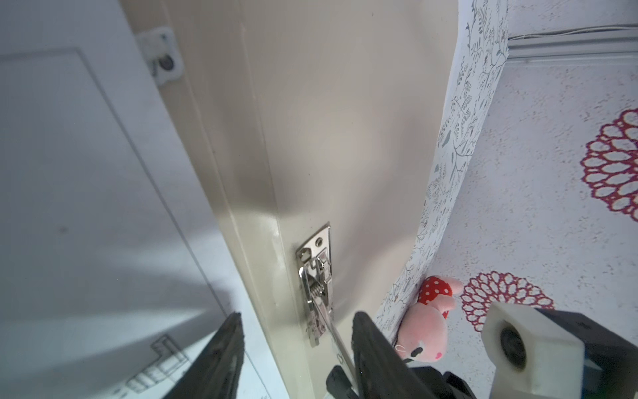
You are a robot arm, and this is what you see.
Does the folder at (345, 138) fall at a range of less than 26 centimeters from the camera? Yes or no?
Yes
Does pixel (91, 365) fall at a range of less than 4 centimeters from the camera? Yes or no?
No
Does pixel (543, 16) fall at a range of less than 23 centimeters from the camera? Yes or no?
No
